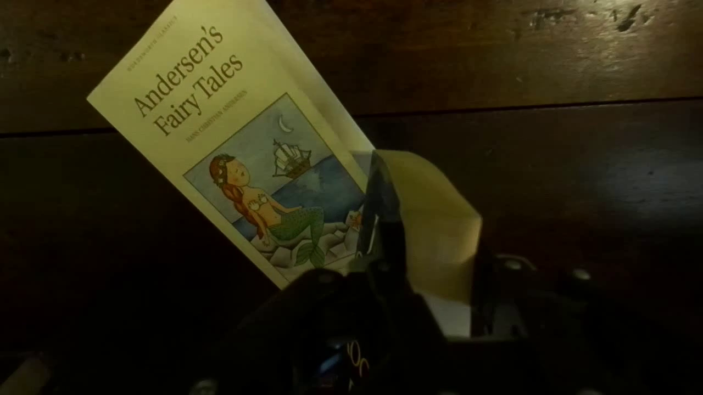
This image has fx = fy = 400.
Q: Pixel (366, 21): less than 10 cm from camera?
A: no
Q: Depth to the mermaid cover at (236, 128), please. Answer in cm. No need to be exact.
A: 26 cm
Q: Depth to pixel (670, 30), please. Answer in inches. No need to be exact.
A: 9 in
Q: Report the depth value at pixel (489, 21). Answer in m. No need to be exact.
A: 0.24 m
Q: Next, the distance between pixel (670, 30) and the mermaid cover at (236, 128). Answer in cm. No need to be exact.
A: 27 cm
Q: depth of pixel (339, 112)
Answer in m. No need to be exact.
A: 0.26 m
